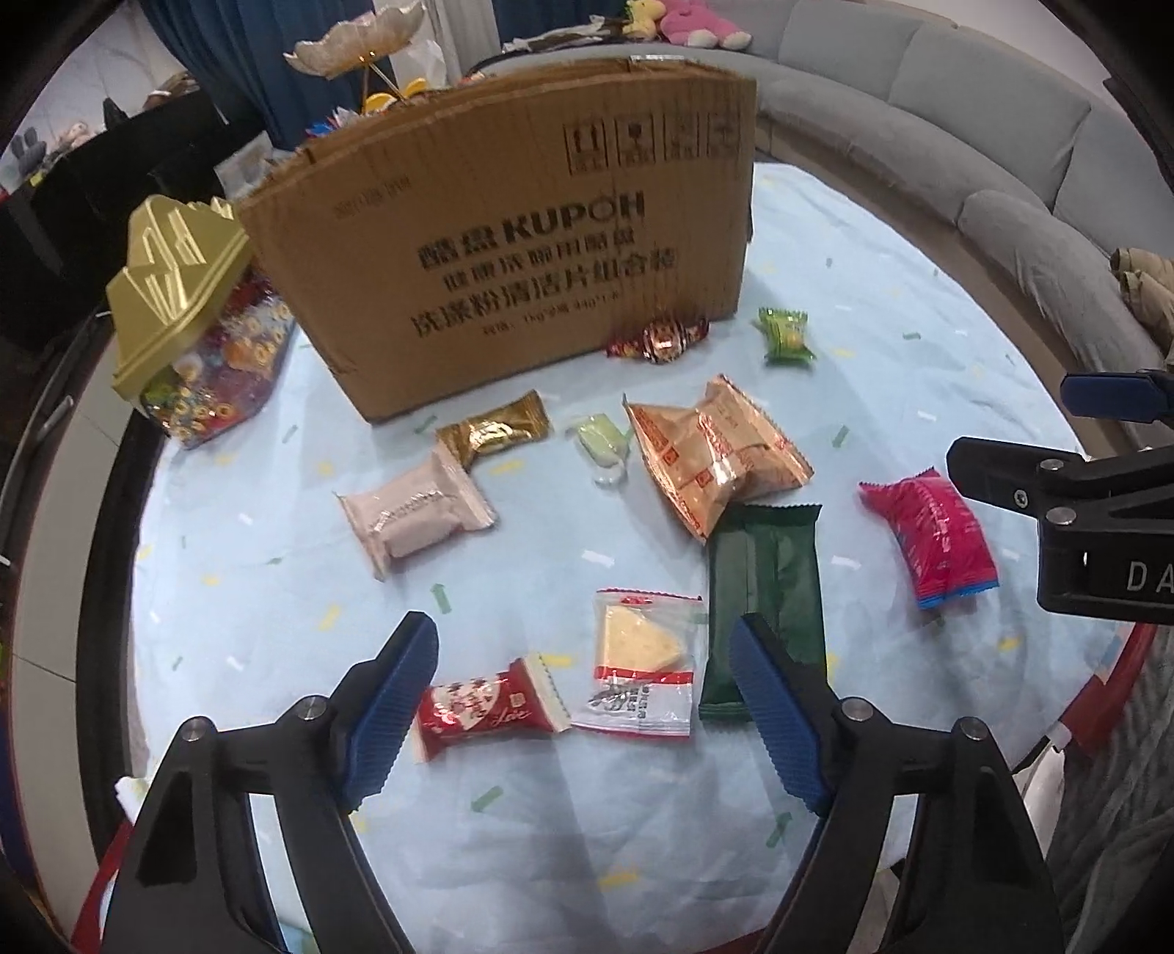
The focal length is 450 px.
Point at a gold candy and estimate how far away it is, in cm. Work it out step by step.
Pixel: (494, 430)
Edges: (450, 450), (545, 411)
Apparent size = sqrt((545 - 450)^2 + (450 - 411)^2) = 103 px
Physical size ≈ 5.2 cm
Distance = focal length * physical size / apparent size = 450 * 5.2 / 103 = 22.7 cm
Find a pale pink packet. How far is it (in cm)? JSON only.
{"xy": [410, 514], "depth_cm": 18.6}
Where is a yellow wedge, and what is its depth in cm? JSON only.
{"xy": [646, 661], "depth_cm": 16.0}
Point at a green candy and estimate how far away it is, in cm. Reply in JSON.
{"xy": [786, 335], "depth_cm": 22.3}
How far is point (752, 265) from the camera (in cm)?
28.0
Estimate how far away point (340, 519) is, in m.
0.217
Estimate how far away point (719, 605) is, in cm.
16.6
